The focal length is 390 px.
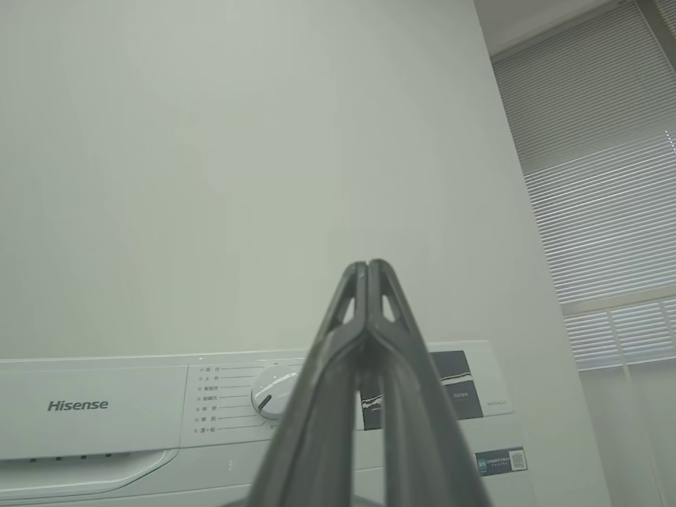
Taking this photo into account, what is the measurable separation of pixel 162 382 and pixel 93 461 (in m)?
0.092

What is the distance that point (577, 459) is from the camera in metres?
1.066

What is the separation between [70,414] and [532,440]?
1.102 m

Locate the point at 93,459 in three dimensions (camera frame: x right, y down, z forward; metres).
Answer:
(-0.242, 0.204, 0.400)

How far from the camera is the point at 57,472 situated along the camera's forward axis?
390 mm

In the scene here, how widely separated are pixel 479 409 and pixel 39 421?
487mm

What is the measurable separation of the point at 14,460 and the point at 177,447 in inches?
5.80

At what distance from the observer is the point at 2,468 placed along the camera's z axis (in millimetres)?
383

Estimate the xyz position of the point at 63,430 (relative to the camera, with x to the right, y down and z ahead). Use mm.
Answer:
(-275, 178, 406)

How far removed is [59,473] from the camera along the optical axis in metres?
0.390

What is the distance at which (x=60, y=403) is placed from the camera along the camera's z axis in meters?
0.418

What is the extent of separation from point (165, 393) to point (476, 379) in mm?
379

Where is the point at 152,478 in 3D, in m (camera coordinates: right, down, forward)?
(-0.184, 0.225, 0.400)

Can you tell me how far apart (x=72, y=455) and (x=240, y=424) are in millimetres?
159

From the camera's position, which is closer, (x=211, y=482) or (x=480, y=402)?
(x=211, y=482)

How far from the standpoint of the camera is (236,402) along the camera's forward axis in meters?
0.447

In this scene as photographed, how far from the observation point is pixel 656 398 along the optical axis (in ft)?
4.951

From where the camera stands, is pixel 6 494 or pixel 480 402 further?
pixel 480 402

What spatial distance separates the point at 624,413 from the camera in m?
1.571

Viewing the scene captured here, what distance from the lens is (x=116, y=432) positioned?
0.414 meters
